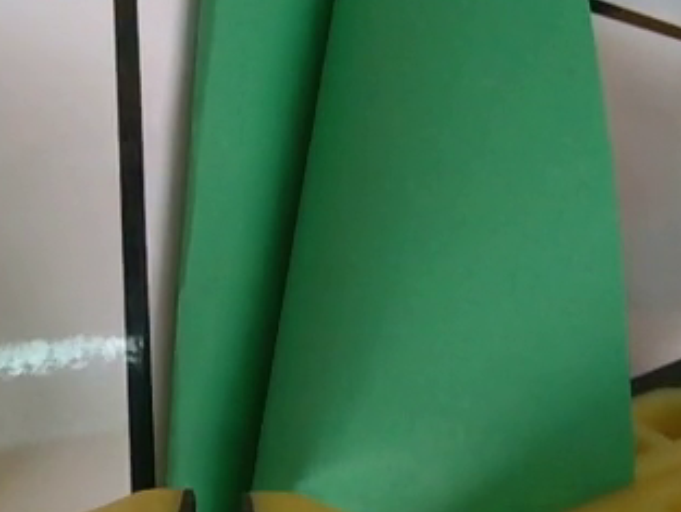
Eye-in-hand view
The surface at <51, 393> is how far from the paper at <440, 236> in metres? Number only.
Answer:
0.055
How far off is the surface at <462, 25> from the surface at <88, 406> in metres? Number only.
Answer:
0.073
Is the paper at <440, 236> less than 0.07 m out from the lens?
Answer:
No
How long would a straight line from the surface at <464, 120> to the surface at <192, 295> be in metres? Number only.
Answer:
0.045
